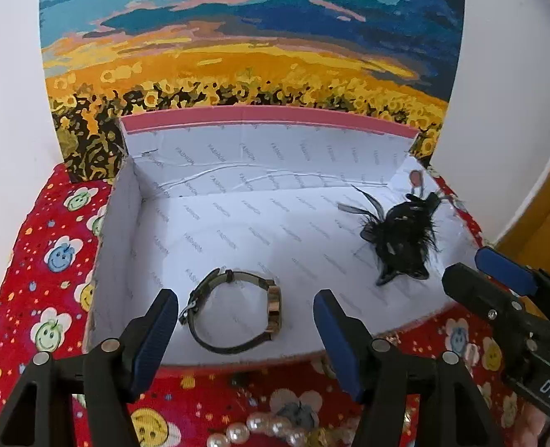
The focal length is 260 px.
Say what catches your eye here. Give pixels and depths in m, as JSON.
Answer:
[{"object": "box", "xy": [116, 229], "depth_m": 0.155}, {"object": "red cloth", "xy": [34, 295], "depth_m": 0.134}]

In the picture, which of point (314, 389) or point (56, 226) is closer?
point (314, 389)

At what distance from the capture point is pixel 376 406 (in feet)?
0.166

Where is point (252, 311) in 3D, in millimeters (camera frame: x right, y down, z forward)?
(-15, 60, 167)

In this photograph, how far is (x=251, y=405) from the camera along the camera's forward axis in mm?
127

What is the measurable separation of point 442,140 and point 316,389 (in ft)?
1.501

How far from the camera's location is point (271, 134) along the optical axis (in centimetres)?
20.9

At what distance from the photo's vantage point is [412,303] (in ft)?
0.618

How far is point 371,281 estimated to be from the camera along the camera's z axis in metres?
0.197

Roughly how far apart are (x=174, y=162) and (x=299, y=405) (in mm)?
212

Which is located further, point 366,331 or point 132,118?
point 132,118

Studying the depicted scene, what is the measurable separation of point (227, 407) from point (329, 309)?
0.304 ft

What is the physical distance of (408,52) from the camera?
8.81 inches

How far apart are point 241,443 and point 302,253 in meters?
0.149

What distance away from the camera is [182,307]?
0.528 ft

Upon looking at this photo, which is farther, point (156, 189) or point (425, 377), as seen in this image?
point (156, 189)

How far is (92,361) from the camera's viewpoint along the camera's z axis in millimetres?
55

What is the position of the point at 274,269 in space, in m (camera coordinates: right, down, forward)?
(0.000, 0.035, 0.193)
